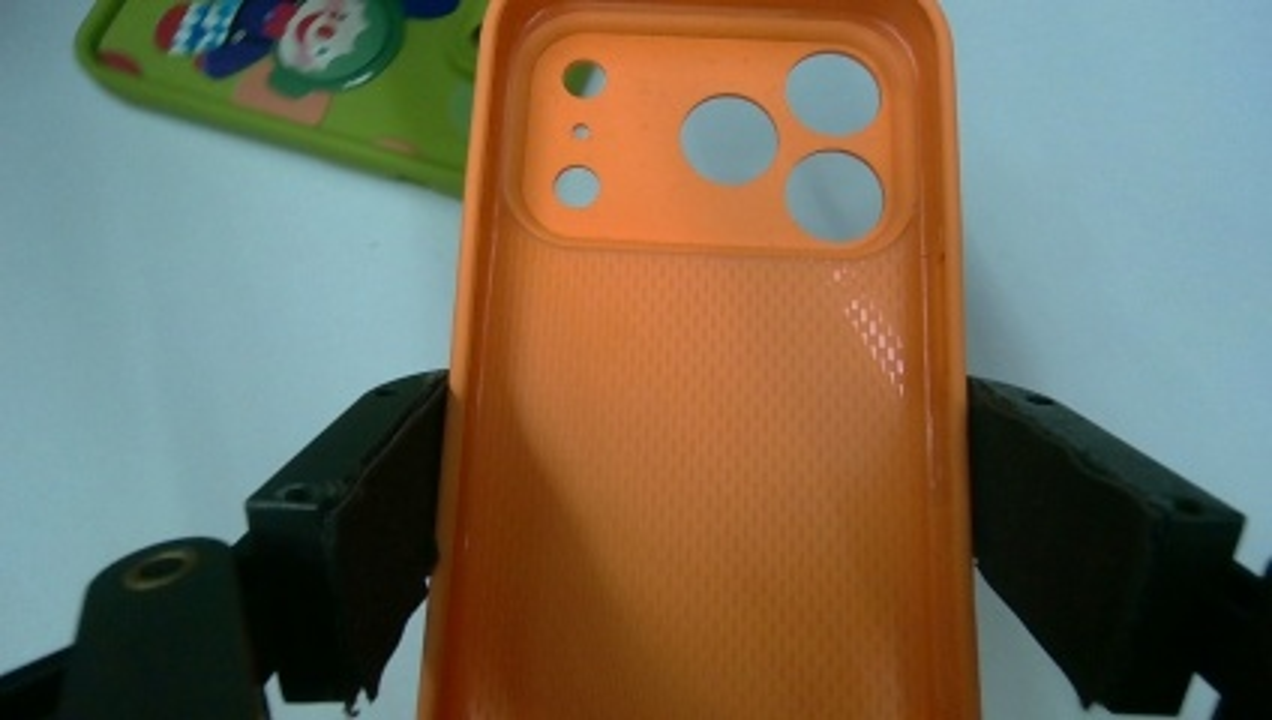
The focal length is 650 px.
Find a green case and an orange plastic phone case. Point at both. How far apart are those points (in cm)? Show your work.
Green case: at (328, 76), depth ≈ 19.0 cm
Orange plastic phone case: at (709, 553), depth ≈ 8.7 cm
Offset across the image ≈ 14.8 cm
Depth offset = 19.0 − 8.7 = 10.3 cm
Total distance = √(offset across the image² + depth offset²) = √(14.8² + 10.3²) = 18.0 cm
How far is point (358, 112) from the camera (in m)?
0.19
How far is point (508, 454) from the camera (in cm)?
9.0
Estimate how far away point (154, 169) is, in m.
0.20
